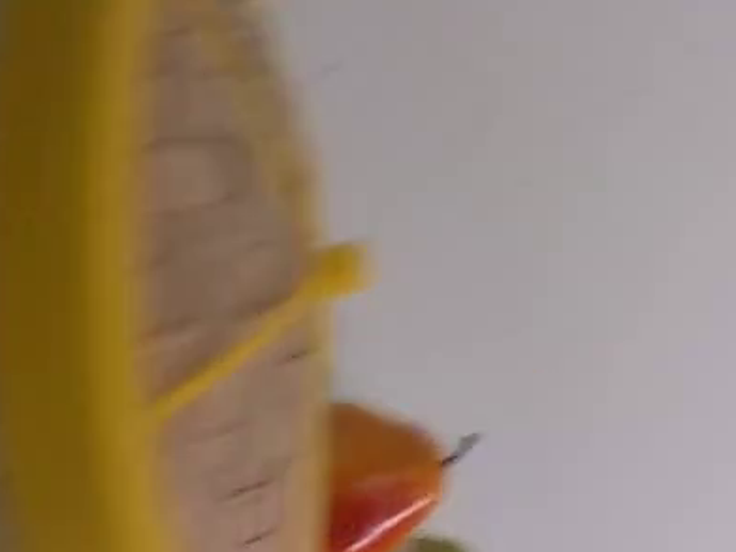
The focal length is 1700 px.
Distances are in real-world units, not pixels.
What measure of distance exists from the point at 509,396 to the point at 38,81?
0.521 metres

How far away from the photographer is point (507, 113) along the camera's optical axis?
78.1 centimetres

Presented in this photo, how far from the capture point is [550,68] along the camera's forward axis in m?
0.768

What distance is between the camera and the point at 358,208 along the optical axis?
2.661 ft

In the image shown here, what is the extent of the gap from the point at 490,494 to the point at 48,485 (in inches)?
21.00

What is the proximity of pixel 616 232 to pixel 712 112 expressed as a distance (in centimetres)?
7.6

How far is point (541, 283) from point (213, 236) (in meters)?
0.414

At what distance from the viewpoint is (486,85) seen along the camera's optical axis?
0.775 meters

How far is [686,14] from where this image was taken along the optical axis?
749mm

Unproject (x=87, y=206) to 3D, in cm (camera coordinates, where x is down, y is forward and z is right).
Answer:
(-1.4, 35.4, -5.7)

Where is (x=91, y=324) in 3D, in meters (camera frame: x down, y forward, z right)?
(0.010, 0.355, -0.056)

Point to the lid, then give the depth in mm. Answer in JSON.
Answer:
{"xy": [68, 283], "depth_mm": 354}

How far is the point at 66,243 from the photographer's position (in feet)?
1.159

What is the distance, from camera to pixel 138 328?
37.1cm

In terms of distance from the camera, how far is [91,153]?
0.355 meters
